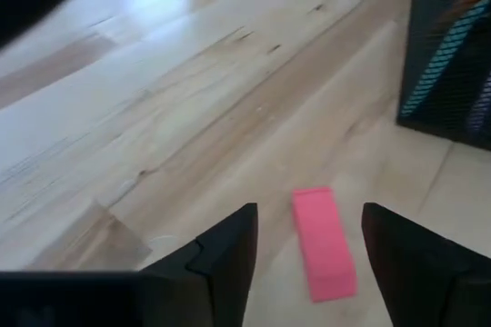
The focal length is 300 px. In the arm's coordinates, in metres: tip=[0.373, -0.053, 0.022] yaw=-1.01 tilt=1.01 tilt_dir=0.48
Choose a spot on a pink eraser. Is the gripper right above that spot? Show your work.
Pink eraser: at (329, 264)
Where the gripper would land: (299, 248)
Error right in the picture ≈ 0.013 m
Error up in the picture ≈ -0.007 m
Picture right, in the arm's axes = (cos(yaw), sin(yaw)) = (cos(-1.01), sin(-1.01)) = (0.532, -0.847)
Picture up, in the arm's axes = (-sin(yaw), cos(yaw)) = (0.847, 0.532)
Move = error right × picture right + error up × picture up = 0.013 × (0.532, -0.847) + (-0.007) × (0.847, 0.532) = (0.001, -0.015) m
Goal = tip + move = (0.373, -0.053) + (0.001, -0.015) = (0.374, -0.068) m
Length of the move = √(0.001² + (-0.015)²) = 0.015 m
Lined up (within 0.02 m)? 0.015 < 0.02, so yes
